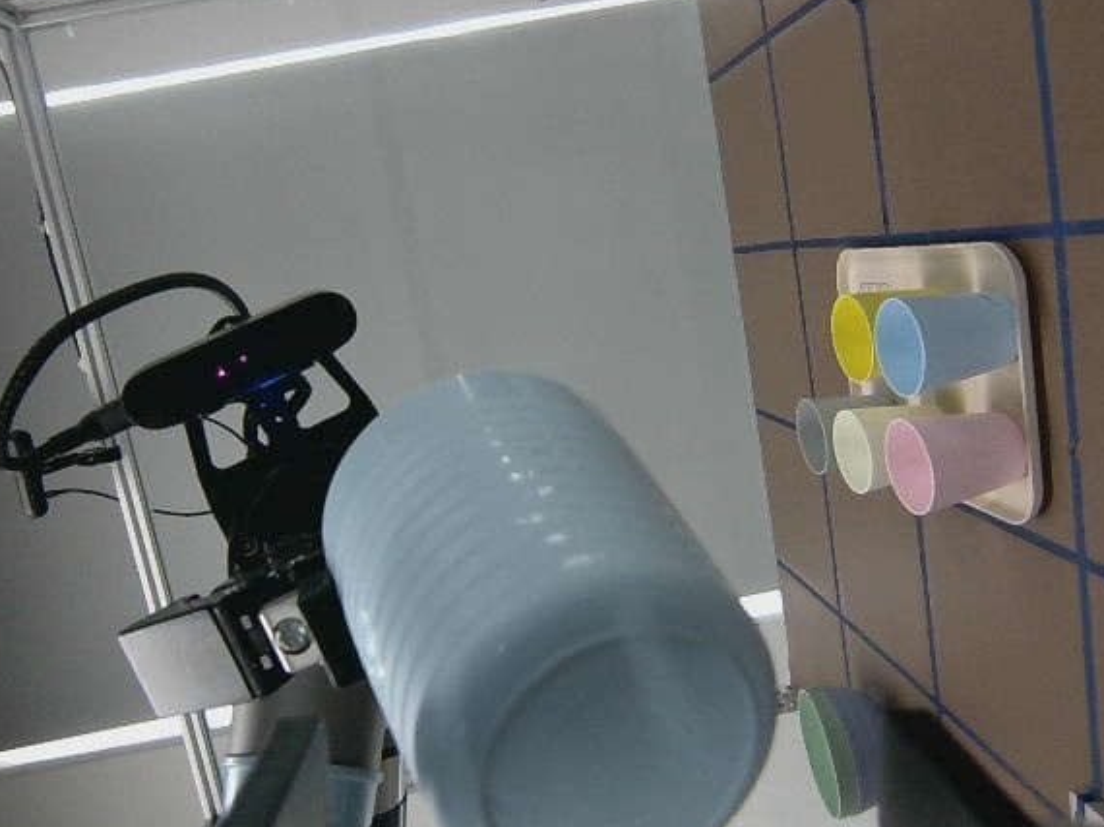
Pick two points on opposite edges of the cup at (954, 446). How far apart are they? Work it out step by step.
Physical size ≈ 6.3 cm
Edge pixels: (947, 418), (967, 499)
Size in pixels = √((967 - 947)² + (499 - 418)²) = 83 px
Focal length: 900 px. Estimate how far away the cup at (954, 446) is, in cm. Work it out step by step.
Depth = focal length · physical size / size in pixels = 900 · 6.3 / 83 = 68.3 cm
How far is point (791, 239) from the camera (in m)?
1.081
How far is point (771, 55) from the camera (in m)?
1.034
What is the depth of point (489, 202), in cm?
224.3
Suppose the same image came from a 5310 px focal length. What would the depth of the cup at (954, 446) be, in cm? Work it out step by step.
Depth = focal length · physical size / size in pixels = 5310 · 6.3 / 83 = 403.0 cm
